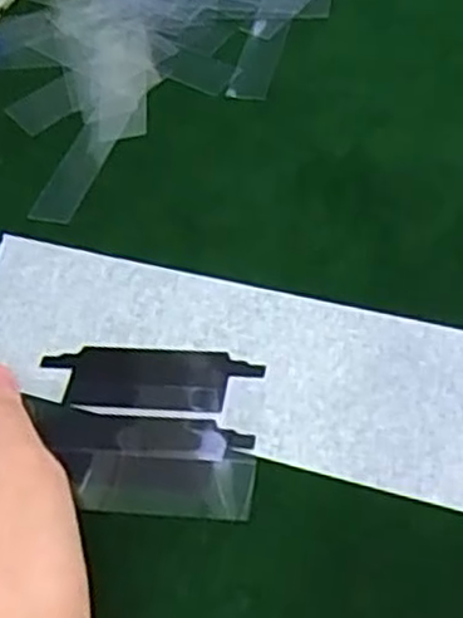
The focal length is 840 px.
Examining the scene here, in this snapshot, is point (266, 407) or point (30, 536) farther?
point (266, 407)

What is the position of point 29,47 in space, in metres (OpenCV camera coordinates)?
(-0.085, -0.110, 0.348)

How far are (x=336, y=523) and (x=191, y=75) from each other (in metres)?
0.185

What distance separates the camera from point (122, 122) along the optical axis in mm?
309

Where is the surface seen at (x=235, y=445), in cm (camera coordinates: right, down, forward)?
(0.1, 3.5, 22.7)

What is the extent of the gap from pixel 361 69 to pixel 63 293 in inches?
5.49

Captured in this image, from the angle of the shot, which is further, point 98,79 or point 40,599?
point 98,79

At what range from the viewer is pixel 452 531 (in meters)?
0.206

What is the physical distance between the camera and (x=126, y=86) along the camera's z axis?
322 mm

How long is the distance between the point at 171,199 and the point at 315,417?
0.313ft

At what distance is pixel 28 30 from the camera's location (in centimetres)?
35.4

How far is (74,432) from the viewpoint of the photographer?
23.8cm

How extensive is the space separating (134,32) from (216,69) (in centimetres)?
4.7

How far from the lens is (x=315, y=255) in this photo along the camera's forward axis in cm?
25.9

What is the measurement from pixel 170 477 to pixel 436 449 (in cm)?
6.8

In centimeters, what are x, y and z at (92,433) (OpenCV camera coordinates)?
(-3.7, 3.3, 23.6)

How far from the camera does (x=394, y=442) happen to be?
0.221 meters

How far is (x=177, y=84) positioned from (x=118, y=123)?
30mm

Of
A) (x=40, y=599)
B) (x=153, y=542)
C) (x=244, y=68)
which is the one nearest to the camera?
(x=40, y=599)

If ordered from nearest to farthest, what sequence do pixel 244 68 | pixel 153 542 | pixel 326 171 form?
pixel 153 542, pixel 326 171, pixel 244 68

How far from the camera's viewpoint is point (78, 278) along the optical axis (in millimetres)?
269

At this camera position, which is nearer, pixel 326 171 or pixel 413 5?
pixel 326 171

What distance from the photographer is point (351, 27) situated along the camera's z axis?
32.8 cm
